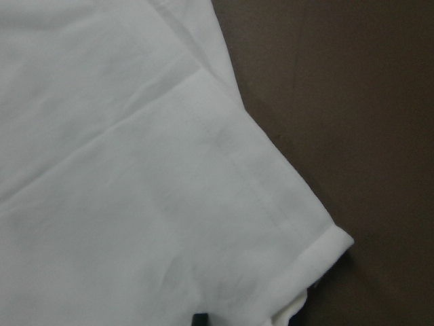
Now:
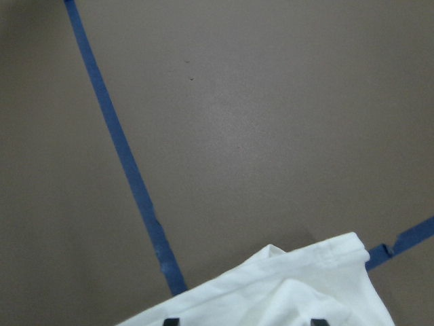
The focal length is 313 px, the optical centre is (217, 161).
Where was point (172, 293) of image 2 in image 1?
out of view
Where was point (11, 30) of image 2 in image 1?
out of view
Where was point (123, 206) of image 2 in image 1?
out of view
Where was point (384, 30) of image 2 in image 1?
out of view
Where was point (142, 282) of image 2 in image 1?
out of view
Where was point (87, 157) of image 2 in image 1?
out of view
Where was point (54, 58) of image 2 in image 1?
out of view
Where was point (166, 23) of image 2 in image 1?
out of view
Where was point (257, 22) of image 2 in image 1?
out of view
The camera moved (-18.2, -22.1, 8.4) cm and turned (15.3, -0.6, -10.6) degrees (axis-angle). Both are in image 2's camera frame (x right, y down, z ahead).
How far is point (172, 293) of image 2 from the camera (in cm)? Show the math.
Same point in image 1: out of view, so can't triangulate
Depth ≈ 18.8 cm
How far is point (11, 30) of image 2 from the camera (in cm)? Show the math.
Same point in image 1: out of view, so can't triangulate
Depth ≈ 30.9 cm
